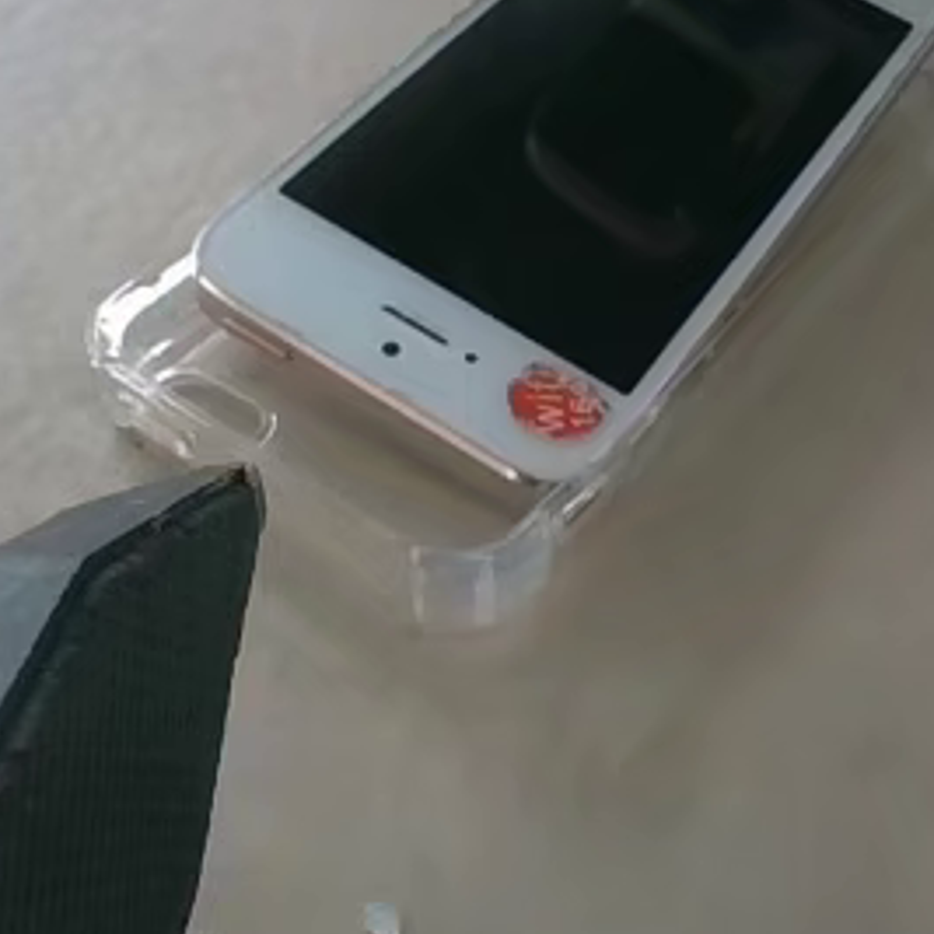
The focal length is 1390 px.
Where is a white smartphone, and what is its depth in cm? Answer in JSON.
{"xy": [515, 243], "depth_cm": 16.7}
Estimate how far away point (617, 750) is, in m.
0.137
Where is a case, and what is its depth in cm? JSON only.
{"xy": [383, 512], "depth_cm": 15.1}
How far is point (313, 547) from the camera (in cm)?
14.7
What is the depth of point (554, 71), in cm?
18.5
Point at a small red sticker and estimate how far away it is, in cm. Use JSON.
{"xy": [554, 407], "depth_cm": 15.4}
